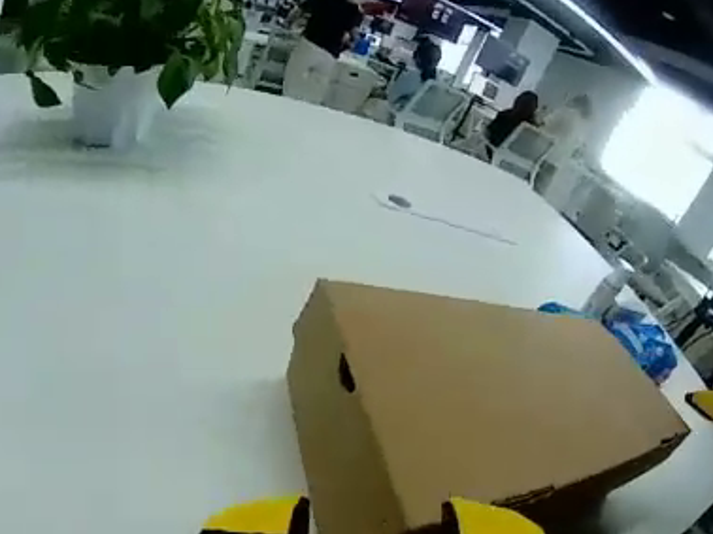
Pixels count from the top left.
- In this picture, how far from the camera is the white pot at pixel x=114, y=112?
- 45.3 cm
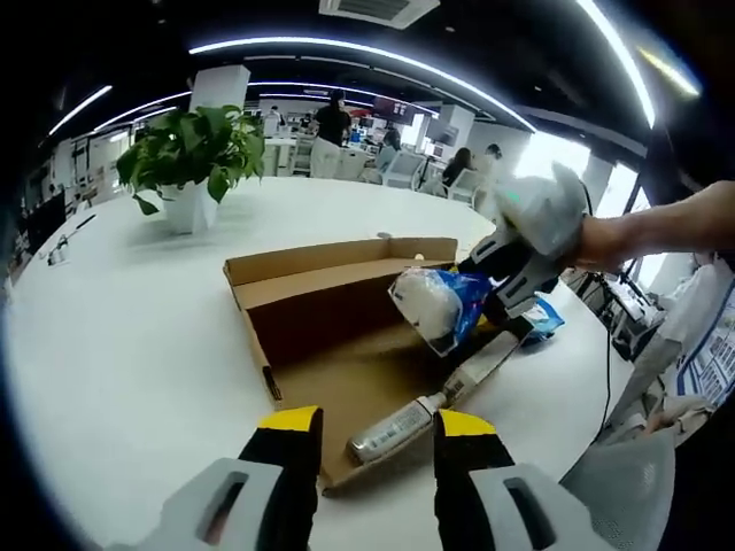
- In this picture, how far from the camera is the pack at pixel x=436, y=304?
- 21.0 cm
